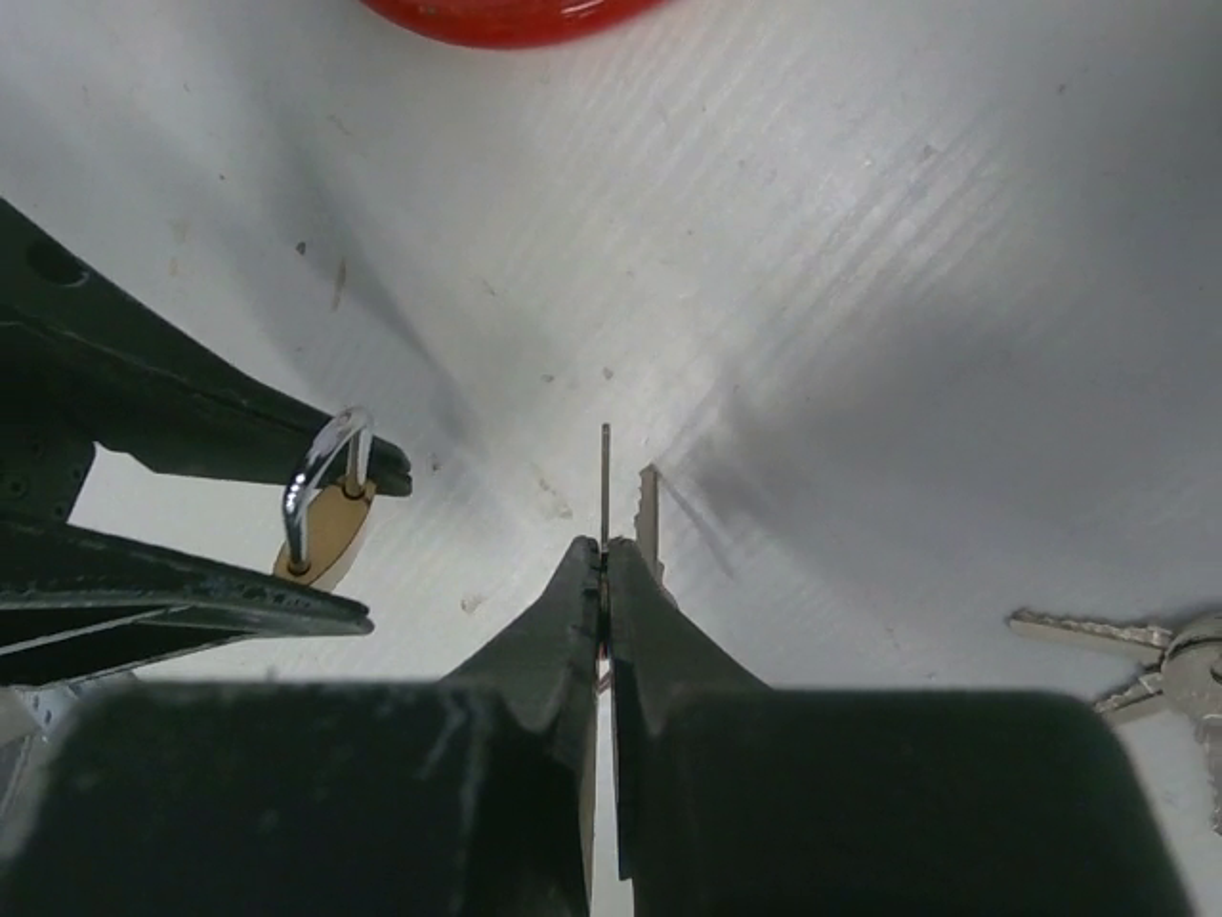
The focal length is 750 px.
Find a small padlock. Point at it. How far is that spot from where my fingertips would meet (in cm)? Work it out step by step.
Where the fingertips would meet: at (606, 552), depth: about 14.9 cm
Small padlock: at (325, 526), depth: about 16.2 cm
Forward = object depth - fingertip depth = 16.2 - 14.9 = 1.3 cm
Right of the fingertips: about -6.2 cm
Down from the fingertips: about -0.4 cm
Straight-line distance = sqrt(forward^2 + right^2 + down^2) = sqrt(1.3^2 + (-6.2)^2 + (-0.4)^2) = 6.3 cm
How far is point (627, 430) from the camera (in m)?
0.178
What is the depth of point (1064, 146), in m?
0.123
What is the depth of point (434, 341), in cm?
19.7
